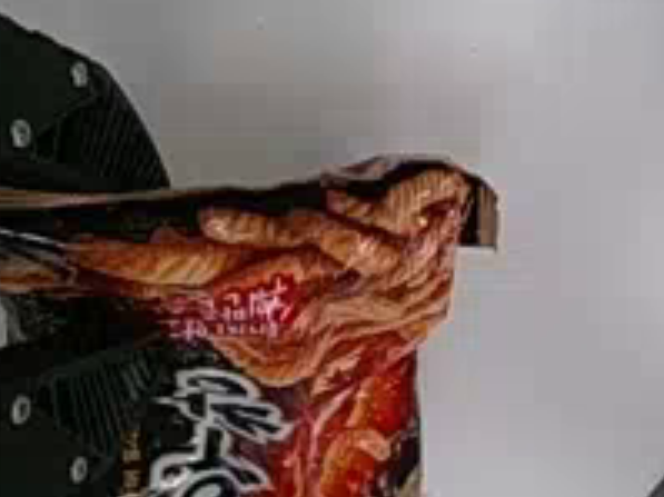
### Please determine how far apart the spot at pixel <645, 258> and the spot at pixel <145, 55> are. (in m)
Straight line: 0.300 meters.

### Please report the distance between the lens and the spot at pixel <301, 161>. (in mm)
Depth: 262 millimeters.

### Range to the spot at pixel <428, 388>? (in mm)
355 millimeters or so.

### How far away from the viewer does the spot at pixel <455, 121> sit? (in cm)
The camera is 28.7 centimeters from the spot at pixel <455, 121>.

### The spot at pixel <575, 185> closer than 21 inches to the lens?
yes

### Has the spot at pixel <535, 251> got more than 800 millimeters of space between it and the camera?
no

